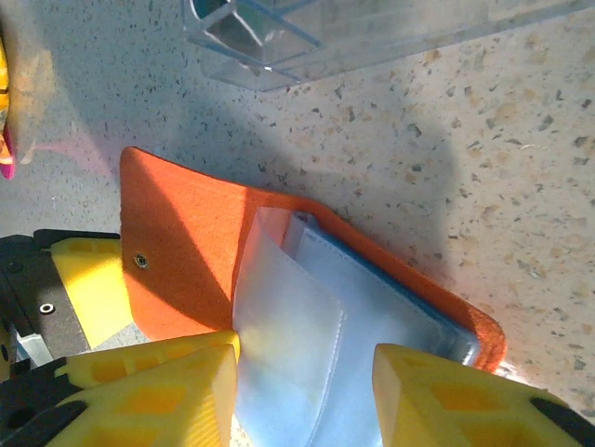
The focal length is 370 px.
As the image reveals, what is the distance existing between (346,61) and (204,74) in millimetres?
75

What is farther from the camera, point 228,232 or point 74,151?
point 74,151

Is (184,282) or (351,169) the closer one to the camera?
(351,169)

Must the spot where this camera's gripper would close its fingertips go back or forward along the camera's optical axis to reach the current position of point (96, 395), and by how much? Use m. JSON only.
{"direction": "back", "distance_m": 0.027}

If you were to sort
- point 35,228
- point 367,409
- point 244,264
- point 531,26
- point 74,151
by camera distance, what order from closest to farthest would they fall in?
point 531,26 → point 367,409 → point 244,264 → point 74,151 → point 35,228

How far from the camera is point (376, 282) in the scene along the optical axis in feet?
0.33

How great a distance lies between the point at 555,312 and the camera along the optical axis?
8.7 centimetres

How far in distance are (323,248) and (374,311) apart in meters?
0.02

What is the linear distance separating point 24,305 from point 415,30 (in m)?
0.18

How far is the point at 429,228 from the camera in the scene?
10.4 centimetres

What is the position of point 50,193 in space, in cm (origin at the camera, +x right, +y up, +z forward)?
(-22.6, 3.1, 32.9)

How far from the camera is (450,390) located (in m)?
0.07

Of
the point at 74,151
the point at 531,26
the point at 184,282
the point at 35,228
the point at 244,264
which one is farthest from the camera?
the point at 35,228

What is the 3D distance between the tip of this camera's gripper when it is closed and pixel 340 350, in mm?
18

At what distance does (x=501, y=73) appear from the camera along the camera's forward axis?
87 mm

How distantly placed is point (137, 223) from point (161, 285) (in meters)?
0.03

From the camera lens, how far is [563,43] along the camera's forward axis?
0.08 meters

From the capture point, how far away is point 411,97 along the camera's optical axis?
10.2cm

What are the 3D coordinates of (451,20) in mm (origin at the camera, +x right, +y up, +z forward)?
(39, 53, 92)

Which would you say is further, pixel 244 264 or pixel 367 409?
pixel 244 264

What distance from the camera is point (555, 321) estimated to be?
8.7 cm

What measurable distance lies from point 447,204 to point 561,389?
53 mm

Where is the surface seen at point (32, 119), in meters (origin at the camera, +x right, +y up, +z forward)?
(-0.246, 0.099, 0.332)

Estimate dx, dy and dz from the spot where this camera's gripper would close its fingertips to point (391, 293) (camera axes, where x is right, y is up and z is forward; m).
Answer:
(0.024, 0.016, 0.006)

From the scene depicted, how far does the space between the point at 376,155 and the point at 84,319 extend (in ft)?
0.51

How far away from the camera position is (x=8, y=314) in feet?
0.49

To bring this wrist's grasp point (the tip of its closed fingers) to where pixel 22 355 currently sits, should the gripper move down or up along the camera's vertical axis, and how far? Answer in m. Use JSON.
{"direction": "down", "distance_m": 0.023}
